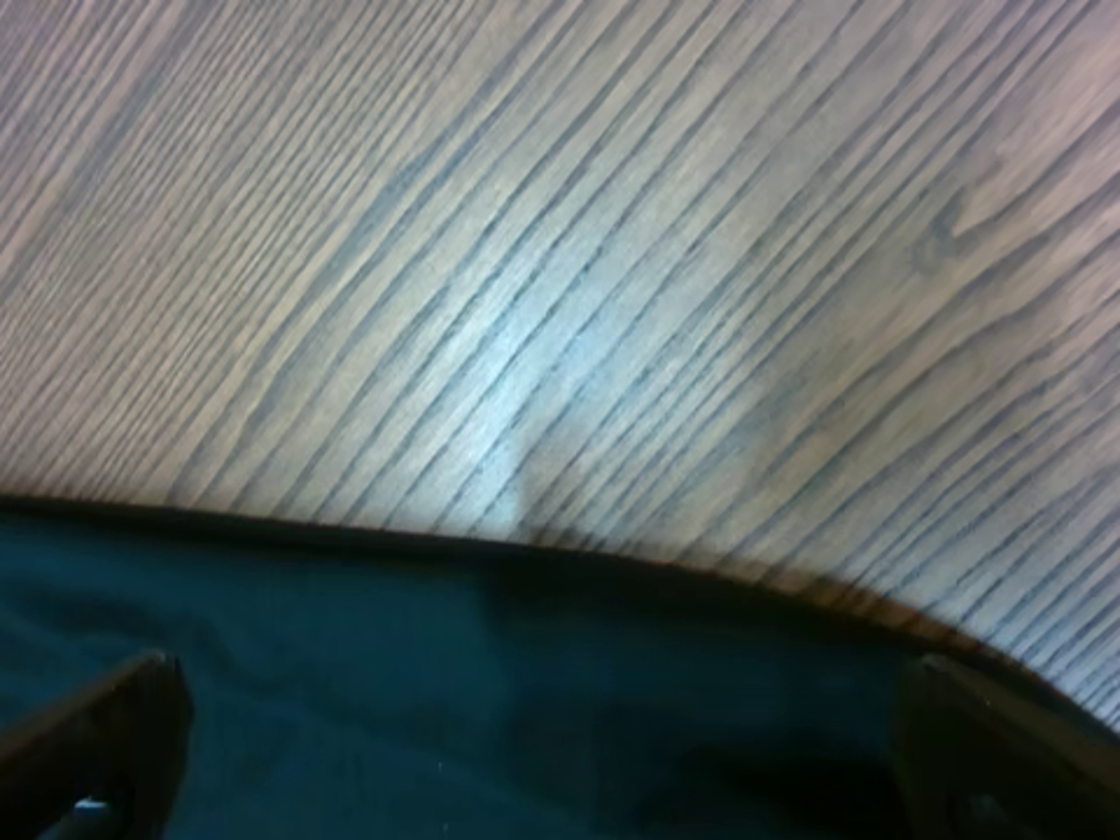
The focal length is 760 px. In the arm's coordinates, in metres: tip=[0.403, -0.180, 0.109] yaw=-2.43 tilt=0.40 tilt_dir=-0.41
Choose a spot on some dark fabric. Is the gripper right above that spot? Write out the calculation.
Dark fabric: pixel (460, 689)
Going straight down, the gripper lands at: (615, 516)
Error right in the image ~ -0.044 m
Error up in the image ~ -0.054 m
Image right, in the arm's axes = (cos(yaw), sin(yaw)) = (cos(-2.43), sin(-2.43)) = (-0.757, -0.653)
Image up, in the arm's axes = (-sin(yaw), cos(yaw)) = (0.653, -0.757)
Move = error right * image right + error up * image up = -0.044 * (-0.757, -0.653) + (-0.054) * (0.653, -0.757) = (-0.002, 0.070) m
New position = tip + move = (0.403, -0.180) + (-0.002, 0.070) = (0.401, -0.110) m
Distance to move = sqrt((-0.002)**2 + 0.070**2) = 0.070 m
Lined up (within 0.02 m)? 0.070 >= 0.02, so no
